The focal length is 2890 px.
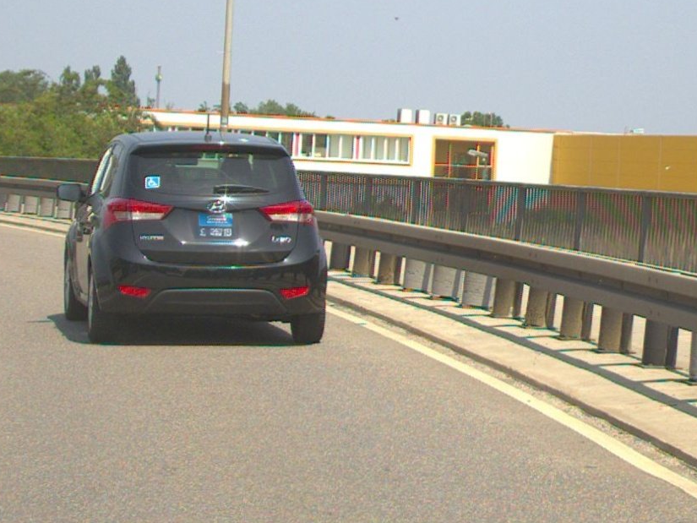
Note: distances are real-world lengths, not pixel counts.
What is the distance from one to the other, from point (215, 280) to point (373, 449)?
675cm

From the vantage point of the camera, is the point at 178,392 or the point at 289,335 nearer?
the point at 178,392

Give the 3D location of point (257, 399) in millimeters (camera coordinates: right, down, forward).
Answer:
(-532, 796, 16933)

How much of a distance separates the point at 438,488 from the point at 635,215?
1881 cm

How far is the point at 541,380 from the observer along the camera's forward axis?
18.4 metres

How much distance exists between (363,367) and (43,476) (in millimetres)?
6727

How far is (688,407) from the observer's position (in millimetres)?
15641

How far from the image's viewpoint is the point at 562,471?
1325 cm

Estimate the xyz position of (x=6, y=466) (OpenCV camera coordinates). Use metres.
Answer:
(-1.58, 0.94, 13.46)

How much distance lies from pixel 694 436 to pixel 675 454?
1.31 feet

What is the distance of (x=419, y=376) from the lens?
18.9 meters

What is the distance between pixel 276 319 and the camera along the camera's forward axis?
21.7 metres

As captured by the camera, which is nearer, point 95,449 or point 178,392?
point 95,449

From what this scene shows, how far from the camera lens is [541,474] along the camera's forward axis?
520 inches

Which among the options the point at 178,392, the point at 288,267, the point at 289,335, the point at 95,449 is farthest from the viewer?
the point at 289,335

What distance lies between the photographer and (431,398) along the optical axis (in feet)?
56.1

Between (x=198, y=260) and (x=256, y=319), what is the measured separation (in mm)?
983

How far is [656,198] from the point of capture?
99.3 ft

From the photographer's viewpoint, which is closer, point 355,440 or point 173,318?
point 355,440

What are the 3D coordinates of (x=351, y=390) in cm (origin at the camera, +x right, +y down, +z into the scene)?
(2, 78, 1770)

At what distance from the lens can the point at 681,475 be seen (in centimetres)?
1301

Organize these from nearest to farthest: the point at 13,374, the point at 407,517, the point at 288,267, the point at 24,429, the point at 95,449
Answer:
the point at 407,517
the point at 95,449
the point at 24,429
the point at 13,374
the point at 288,267

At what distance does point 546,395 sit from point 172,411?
2.41m
